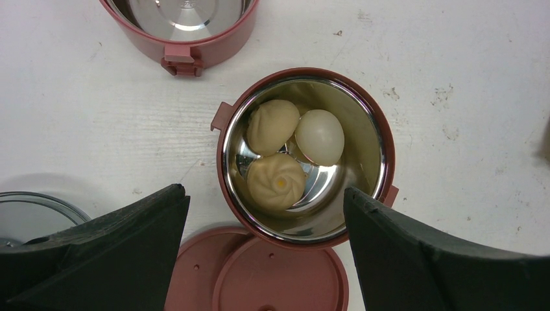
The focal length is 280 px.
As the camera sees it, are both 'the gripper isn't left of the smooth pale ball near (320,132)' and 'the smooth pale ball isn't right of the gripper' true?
no
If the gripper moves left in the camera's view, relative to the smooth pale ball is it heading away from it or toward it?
away from it
